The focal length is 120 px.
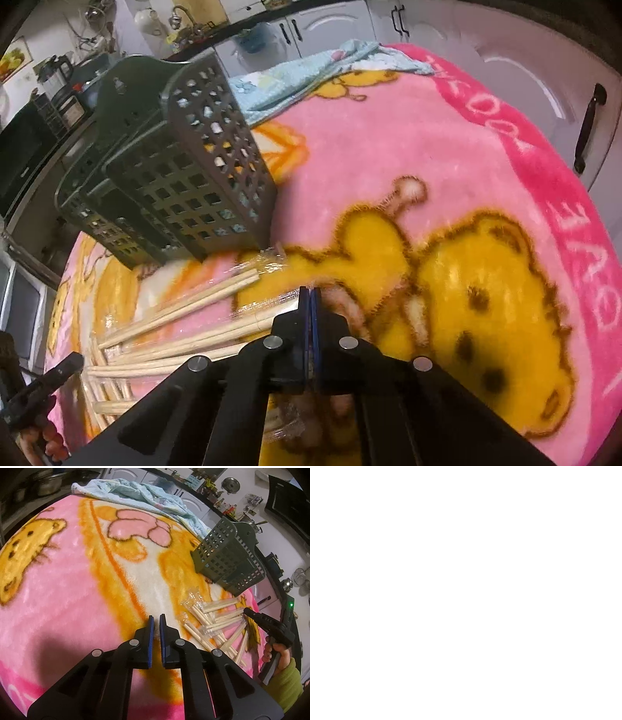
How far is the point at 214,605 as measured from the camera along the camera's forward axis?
7.78 inches

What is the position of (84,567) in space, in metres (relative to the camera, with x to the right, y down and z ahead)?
(-0.080, -0.027, 0.117)

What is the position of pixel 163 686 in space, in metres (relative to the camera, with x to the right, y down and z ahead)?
(0.009, 0.096, 0.093)

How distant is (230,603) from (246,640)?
0.108m

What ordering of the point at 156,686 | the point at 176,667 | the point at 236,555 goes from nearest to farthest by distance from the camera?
the point at 176,667, the point at 156,686, the point at 236,555

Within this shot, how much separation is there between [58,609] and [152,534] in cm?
21.1

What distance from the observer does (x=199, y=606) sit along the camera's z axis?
173 mm

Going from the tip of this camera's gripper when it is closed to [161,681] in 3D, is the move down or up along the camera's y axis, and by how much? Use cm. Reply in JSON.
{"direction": "down", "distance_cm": 5.6}

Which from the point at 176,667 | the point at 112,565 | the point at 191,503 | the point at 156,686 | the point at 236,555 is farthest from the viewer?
the point at 191,503

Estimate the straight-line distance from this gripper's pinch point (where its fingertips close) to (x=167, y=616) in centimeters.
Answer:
1.9

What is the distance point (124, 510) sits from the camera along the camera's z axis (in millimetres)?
228

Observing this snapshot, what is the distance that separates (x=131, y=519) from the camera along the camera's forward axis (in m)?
0.219

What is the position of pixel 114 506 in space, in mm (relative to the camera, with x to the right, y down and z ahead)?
(-97, -206, 223)

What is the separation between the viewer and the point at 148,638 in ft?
0.280

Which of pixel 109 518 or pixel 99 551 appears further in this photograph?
pixel 109 518

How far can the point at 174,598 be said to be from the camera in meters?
0.161

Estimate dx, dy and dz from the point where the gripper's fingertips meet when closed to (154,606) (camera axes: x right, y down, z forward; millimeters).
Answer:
(0, -18, 8)

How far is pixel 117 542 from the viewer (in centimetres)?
16.3

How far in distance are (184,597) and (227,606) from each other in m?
0.127

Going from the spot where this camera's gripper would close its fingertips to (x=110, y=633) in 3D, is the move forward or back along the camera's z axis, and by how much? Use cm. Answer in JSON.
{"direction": "back", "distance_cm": 3.2}

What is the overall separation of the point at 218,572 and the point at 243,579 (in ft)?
0.270

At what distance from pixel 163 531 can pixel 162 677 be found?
275 mm

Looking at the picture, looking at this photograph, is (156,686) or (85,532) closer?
(156,686)

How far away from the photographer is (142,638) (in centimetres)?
8.6

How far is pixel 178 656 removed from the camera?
0.069m

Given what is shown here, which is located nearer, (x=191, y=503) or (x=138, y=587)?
(x=138, y=587)
